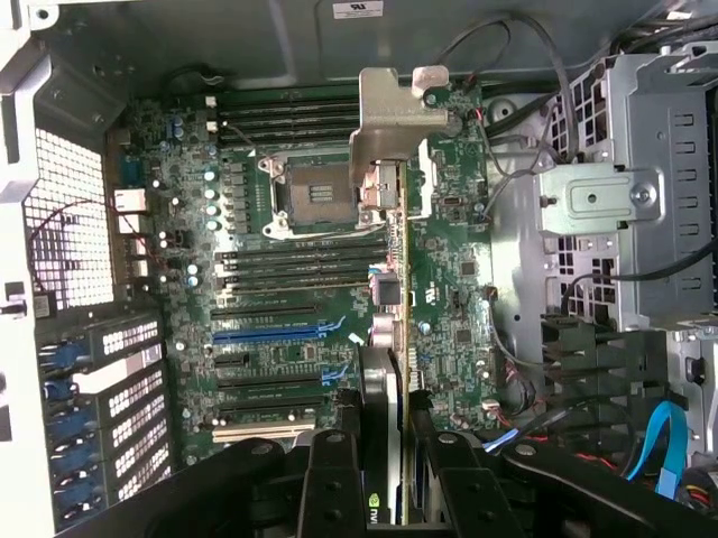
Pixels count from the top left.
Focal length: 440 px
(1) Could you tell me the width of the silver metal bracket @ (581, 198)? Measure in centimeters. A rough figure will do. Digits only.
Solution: 5
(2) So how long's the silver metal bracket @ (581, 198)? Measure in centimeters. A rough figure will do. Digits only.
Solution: 9
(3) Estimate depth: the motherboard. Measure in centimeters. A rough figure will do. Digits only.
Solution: 37
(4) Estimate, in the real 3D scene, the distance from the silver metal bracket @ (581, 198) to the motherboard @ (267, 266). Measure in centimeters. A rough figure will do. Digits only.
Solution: 25
